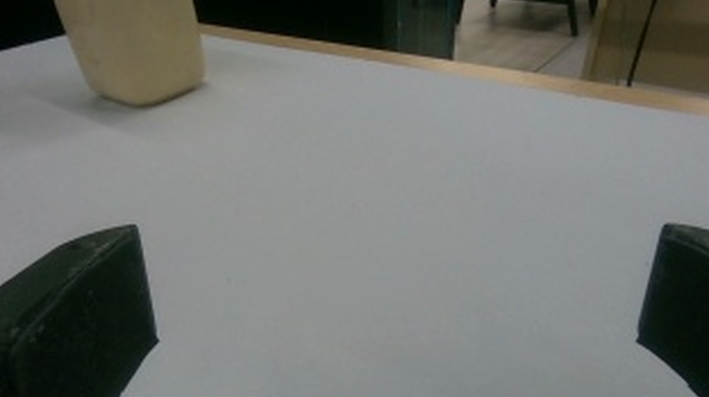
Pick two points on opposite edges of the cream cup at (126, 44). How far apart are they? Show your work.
True span ≈ 10.0 cm
Edge pixels: (71, 44), (201, 44)
Span in the image = 201 − 71 = 130 px
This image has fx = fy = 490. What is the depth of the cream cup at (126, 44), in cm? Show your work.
Depth = focal length × true span / span in the image = 490 × 10.0 / 130 = 37.7 cm
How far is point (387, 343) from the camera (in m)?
0.194
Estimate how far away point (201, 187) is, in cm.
30.0
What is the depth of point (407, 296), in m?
0.214
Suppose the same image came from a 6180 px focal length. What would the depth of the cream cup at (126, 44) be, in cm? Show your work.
Depth = focal length × true span / span in the image = 6180 × 10.0 / 130 = 475.4 cm
